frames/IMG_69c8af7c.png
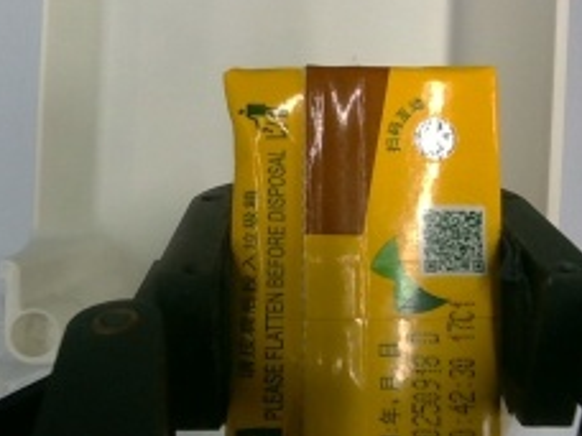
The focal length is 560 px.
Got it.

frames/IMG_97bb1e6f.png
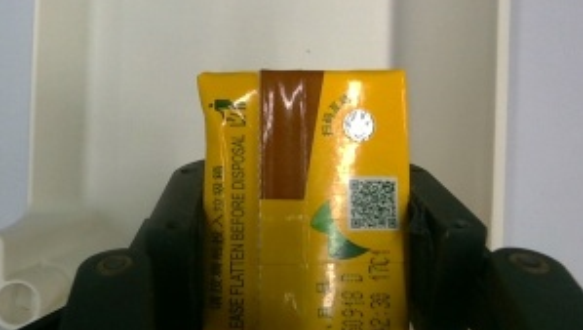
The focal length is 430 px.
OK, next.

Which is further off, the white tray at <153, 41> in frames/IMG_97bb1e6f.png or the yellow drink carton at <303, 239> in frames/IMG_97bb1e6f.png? The white tray
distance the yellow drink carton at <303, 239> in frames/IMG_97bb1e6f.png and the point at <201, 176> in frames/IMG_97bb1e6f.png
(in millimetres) Around 28 mm
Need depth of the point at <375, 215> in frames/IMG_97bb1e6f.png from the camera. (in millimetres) Around 84 mm
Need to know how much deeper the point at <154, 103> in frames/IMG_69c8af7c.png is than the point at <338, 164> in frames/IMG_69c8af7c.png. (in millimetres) Around 189 mm
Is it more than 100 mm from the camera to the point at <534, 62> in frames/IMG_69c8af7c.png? Yes
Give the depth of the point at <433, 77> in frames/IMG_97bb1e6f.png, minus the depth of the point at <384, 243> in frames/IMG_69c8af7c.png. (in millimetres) 152 mm
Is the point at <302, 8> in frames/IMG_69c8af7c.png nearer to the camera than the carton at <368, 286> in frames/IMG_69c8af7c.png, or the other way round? The carton at <368, 286> in frames/IMG_69c8af7c.png
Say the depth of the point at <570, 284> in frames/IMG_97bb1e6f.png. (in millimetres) Around 65 mm
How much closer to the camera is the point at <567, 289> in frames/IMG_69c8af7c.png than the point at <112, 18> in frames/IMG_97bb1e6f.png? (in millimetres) 166 mm
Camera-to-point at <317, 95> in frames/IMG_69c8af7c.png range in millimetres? Around 84 mm
